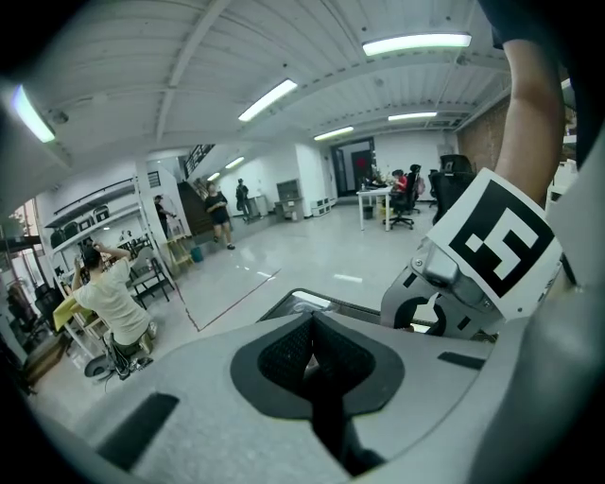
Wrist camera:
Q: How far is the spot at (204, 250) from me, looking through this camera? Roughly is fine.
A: 2.9 meters.
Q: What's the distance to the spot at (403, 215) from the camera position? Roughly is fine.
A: 3.3 meters.
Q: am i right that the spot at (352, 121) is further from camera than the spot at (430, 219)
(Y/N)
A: Y.
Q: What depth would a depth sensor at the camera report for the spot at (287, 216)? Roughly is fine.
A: 4.6 meters.
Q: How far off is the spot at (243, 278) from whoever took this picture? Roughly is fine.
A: 1.8 meters.
